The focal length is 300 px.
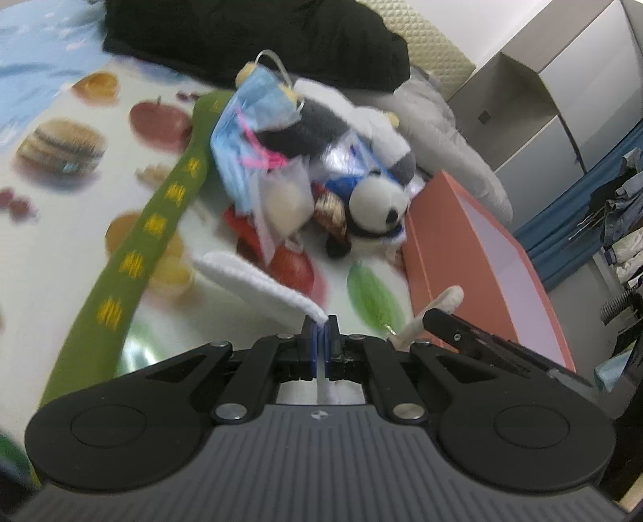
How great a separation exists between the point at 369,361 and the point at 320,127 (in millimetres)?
295

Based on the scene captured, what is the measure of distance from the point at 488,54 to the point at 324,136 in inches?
84.68

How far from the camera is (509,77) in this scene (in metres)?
1.61

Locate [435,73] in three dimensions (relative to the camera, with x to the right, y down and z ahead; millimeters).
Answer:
(757, -1201, 1642)

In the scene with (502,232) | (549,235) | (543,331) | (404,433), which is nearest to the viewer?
(404,433)

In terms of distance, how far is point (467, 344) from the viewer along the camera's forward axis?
16.0cm

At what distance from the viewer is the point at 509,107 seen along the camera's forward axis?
5.756 ft

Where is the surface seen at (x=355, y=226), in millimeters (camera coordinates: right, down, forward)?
(36, -29, 316)

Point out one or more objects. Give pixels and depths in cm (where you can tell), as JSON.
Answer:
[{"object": "white knit cloth", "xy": [256, 281], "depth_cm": 16.7}, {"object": "fruit-print sheet", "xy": [52, 224]}]

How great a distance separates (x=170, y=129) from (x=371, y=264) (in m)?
0.30

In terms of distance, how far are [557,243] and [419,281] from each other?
2233mm

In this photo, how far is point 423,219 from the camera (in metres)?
0.45

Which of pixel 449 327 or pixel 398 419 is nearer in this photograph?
pixel 398 419

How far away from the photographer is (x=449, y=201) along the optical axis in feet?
1.35

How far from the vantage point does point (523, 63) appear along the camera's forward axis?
1.29 metres

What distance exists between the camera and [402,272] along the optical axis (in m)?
0.43

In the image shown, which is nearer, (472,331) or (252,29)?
(472,331)

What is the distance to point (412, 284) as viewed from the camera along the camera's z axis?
0.40 metres
